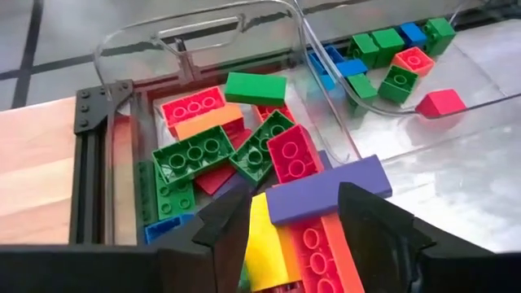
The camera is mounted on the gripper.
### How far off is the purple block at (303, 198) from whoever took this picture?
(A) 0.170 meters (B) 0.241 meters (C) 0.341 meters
A

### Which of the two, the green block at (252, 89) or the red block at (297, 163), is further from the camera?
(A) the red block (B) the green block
B

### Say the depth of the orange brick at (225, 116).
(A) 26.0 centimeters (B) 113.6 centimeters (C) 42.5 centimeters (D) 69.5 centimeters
A

